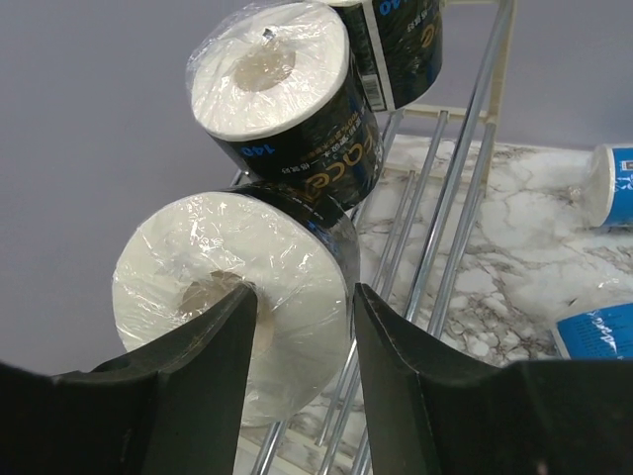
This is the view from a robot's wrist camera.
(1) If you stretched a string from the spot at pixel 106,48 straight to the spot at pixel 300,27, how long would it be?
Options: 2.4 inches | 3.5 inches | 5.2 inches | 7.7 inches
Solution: 7.7 inches
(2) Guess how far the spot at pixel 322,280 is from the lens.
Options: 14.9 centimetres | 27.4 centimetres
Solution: 14.9 centimetres
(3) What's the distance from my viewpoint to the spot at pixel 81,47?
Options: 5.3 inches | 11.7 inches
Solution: 11.7 inches
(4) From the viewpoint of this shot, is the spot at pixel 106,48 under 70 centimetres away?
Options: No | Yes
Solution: Yes
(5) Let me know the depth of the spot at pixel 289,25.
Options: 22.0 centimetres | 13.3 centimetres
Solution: 22.0 centimetres
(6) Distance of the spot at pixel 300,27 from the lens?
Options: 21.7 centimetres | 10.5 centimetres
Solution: 21.7 centimetres
